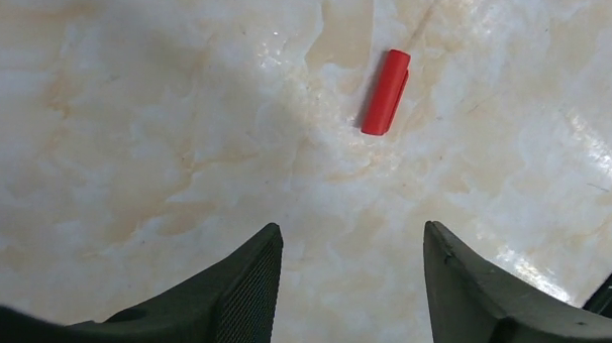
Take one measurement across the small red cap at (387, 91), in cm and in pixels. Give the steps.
True size ≈ 4.1 cm
Opposite edges: (373, 134), (402, 51)
Apparent size = √((402 − 373)² + (134 − 51)²) = 88 px
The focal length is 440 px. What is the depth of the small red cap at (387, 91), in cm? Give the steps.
Depth = focal length × true size / apparent size = 440 × 4.1 / 88 = 20.5 cm
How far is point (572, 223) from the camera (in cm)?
27.5
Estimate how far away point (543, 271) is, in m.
0.28
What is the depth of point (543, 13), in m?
0.23
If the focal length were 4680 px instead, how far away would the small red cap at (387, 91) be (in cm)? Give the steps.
Depth = focal length × true size / apparent size = 4680 × 4.1 / 88 = 218.0 cm
